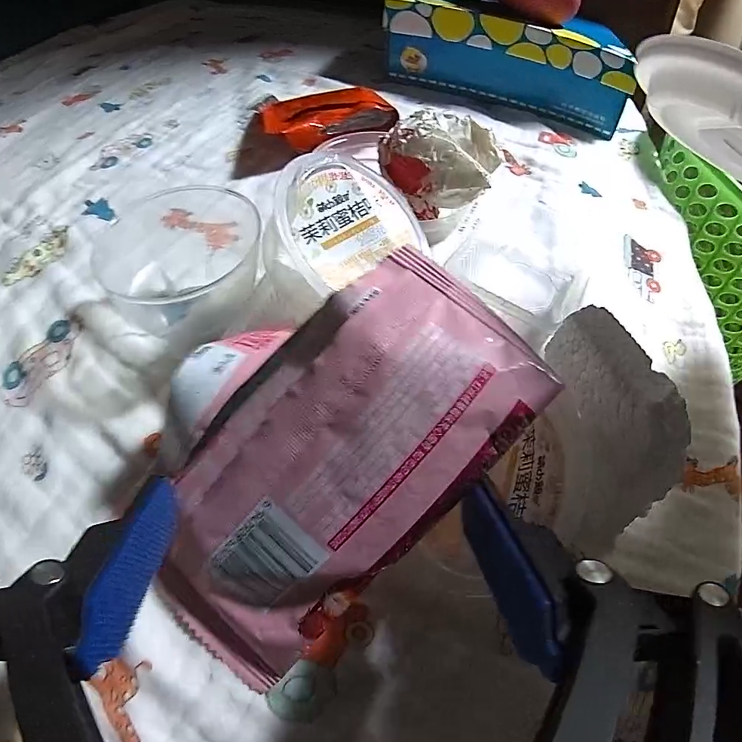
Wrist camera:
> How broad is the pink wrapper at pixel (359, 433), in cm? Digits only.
5.7
